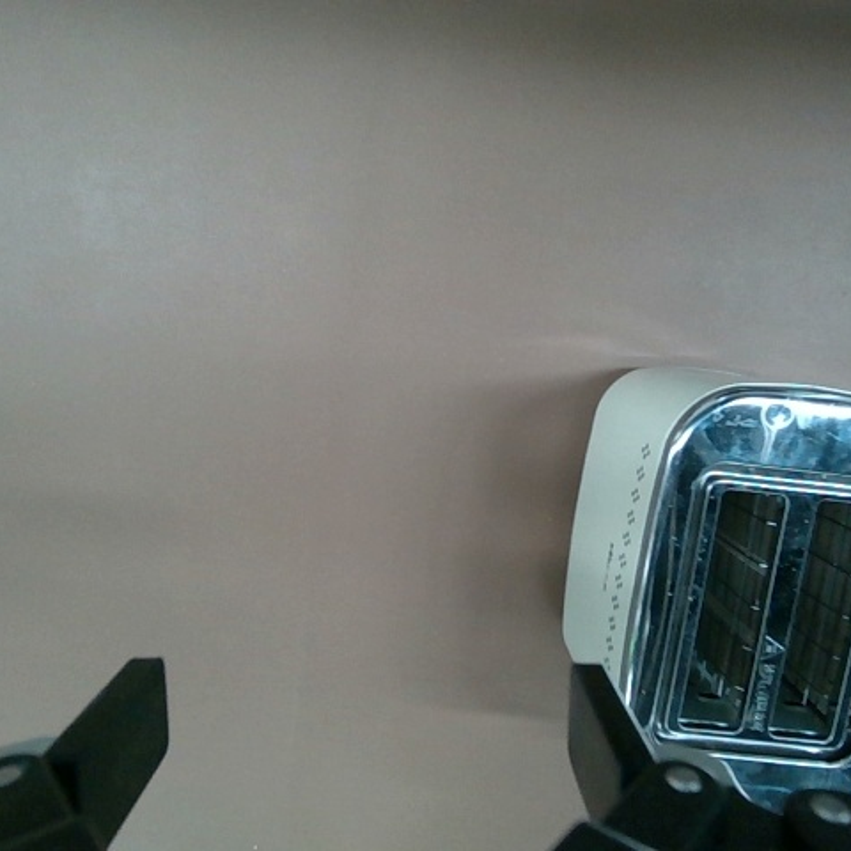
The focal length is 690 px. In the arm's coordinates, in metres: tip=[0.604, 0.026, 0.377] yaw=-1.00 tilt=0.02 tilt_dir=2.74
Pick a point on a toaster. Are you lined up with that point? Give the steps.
Toaster: at (750, 566)
Where the gripper would land: (407, 445)
Offset right in the image ≈ 0.193 m
Offset up in the image ≈ -0.047 m
Image right, in the arm's axes = (cos(yaw), sin(yaw)) = (cos(-1.00), sin(-1.00)) = (0.540, -0.841)
Image up, in the arm's axes = (-sin(yaw), cos(yaw)) = (0.841, 0.540)
Move = offset right × image right + offset up × image up = 0.193 × (0.540, -0.841) + (-0.047) × (0.841, 0.540) = (0.065, -0.188) m
Goal = tip + move = (0.604, 0.026) + (0.065, -0.188) = (0.669, -0.162) m
Distance to move = √(0.065² + (-0.188)²) = 0.199 m
Lined up (within 0.02 m)? 0.199 ≥ 0.02, so no
